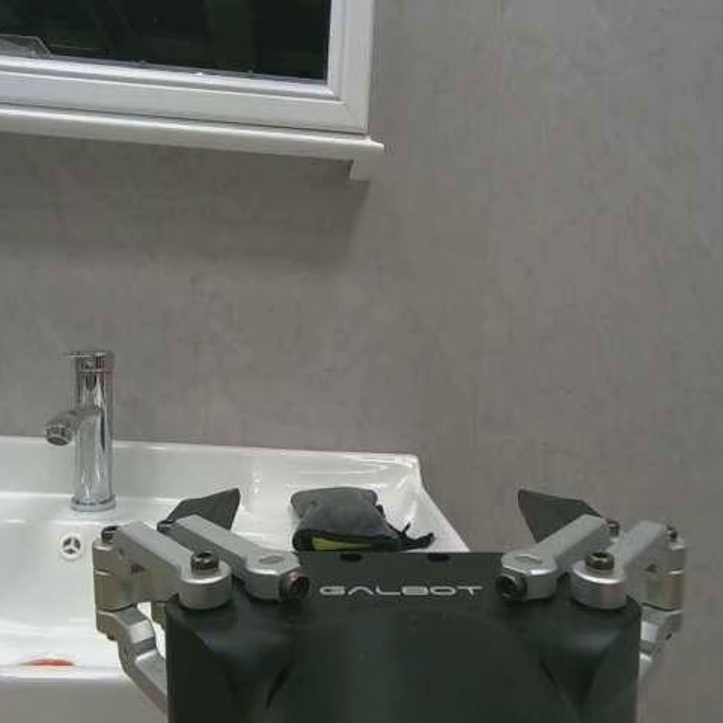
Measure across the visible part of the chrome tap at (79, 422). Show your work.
Physical span: about 18.9 cm
Edges: (78, 351), (81, 511)
Span in pixels = sqrt((81 - 78)^2 + (511 - 351)^2) = 160 px
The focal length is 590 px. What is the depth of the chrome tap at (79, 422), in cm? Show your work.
Depth = focal length * physical span / span in pixels = 590 * 18.9 / 160 = 69.7 cm
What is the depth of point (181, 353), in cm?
75.4
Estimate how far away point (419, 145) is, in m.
0.76
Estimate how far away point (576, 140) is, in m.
0.78
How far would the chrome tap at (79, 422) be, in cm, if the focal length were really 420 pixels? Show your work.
Depth = focal length * physical span / span in pixels = 420 * 18.9 / 160 = 49.6 cm
